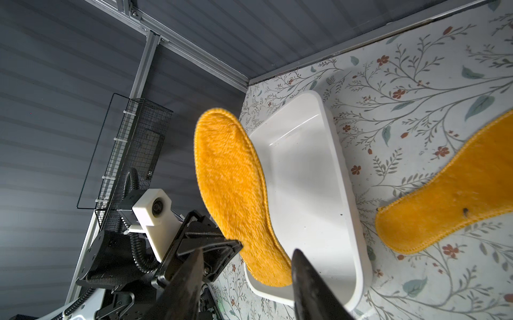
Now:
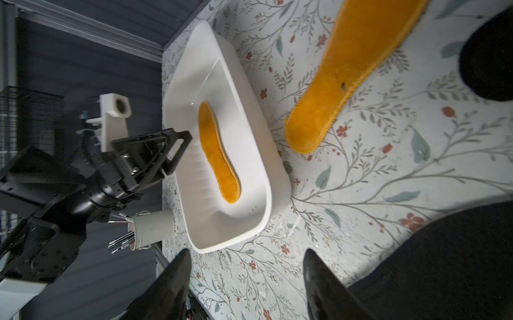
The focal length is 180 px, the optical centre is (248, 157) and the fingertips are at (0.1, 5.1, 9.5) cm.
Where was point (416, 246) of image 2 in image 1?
out of view
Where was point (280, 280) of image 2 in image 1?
out of view
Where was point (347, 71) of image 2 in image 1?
[473, 199]
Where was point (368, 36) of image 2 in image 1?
[508, 176]
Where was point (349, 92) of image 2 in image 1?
[471, 220]
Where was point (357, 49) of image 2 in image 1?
[492, 183]
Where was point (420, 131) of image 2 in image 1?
out of view
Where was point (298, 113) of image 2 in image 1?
[398, 210]
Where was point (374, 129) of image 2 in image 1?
[496, 269]
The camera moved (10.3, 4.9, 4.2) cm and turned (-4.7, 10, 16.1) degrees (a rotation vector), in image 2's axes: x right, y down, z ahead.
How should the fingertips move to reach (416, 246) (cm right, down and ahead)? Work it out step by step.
In image 1: out of view, so can't triangulate
Estimated depth: about 16.4 cm
Right of the camera: about 15.3 cm
Down from the camera: about 7.7 cm
Offset = (right, down, depth) - fingertips = (15.3, 7.7, 16.4) - (0.1, 5.1, 9.5) = (15.2, 2.6, 6.9) cm
Is that point where the fingertips would close? no
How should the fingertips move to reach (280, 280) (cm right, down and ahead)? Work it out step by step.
In image 1: out of view, so can't triangulate
Estimated depth: about 28.3 cm
Right of the camera: about 5.0 cm
Down from the camera: about 18.2 cm
Offset = (right, down, depth) - fingertips = (5.0, 18.2, 28.3) - (0.1, 5.1, 9.5) = (4.9, 13.1, 18.8) cm
Is that point where the fingertips would close? no
